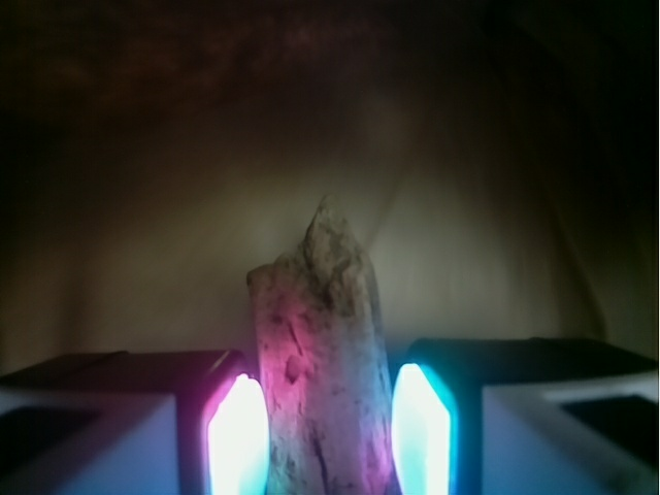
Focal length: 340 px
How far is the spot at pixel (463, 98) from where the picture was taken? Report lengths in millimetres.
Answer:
105 mm
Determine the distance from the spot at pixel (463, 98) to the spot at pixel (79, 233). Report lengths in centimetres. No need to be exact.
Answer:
13 cm
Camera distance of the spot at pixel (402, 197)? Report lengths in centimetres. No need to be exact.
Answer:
10 cm
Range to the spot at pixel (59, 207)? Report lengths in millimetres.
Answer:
99 mm
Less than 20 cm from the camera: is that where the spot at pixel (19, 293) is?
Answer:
yes
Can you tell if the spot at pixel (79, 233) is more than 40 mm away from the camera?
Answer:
yes
